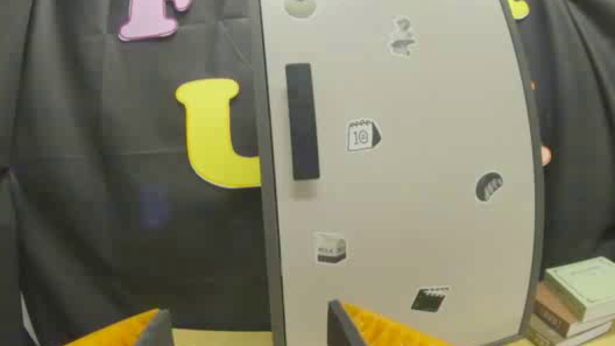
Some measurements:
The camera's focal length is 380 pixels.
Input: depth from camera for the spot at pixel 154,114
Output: 0.943 metres.
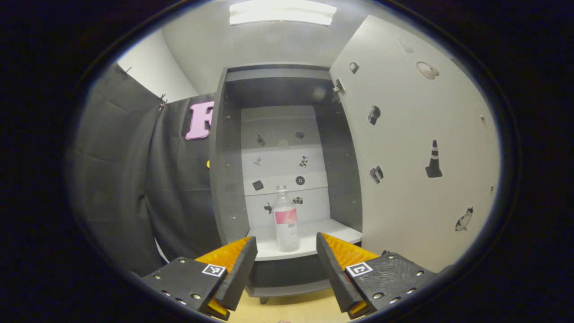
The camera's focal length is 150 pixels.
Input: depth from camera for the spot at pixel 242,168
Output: 0.600 metres.
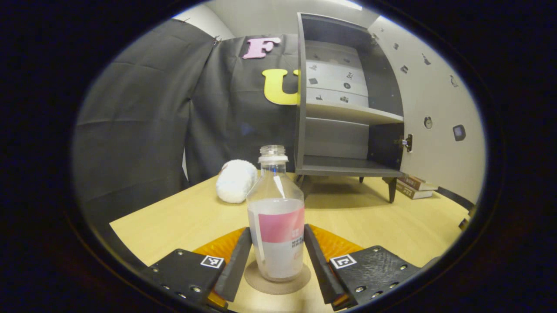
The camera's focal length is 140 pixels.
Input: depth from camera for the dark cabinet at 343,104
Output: 0.330 metres.
